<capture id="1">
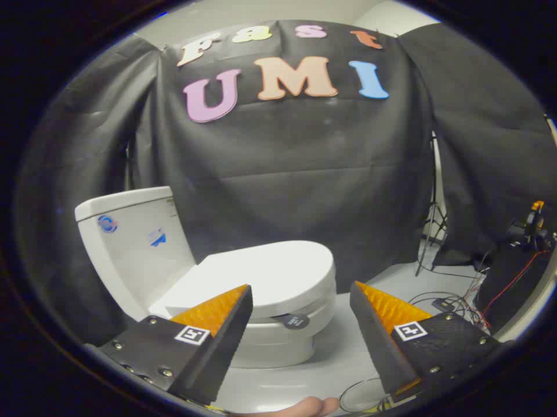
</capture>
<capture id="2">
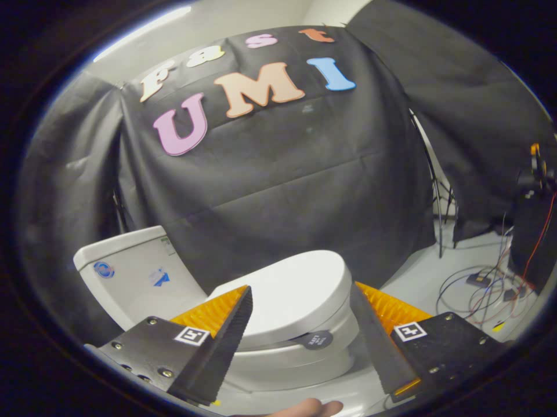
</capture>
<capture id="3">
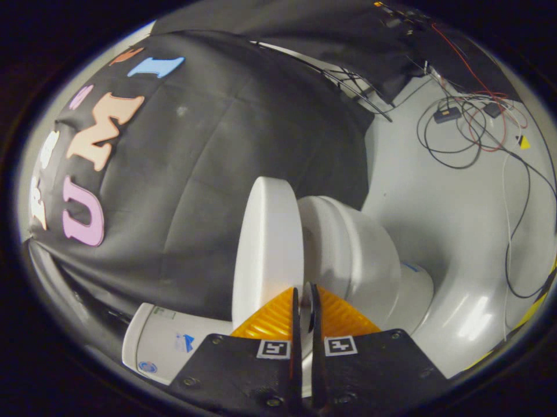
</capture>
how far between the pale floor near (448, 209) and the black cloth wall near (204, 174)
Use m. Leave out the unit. 0.813
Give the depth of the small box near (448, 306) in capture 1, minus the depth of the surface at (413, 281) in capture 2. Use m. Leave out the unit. -0.252
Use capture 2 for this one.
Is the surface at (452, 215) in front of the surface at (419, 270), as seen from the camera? No.
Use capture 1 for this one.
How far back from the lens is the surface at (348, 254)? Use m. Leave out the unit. 0.859
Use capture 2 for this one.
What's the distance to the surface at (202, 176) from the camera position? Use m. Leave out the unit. 0.788
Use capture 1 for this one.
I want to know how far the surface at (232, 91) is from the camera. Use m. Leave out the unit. 0.727
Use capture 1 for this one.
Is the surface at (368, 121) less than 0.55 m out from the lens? No.
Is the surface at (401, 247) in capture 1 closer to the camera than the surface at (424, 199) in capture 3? No.
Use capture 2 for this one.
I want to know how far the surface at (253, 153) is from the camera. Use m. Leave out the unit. 0.778
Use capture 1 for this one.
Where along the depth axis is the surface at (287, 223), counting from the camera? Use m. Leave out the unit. 0.832
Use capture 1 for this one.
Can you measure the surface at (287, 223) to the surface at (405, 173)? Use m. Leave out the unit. 0.642
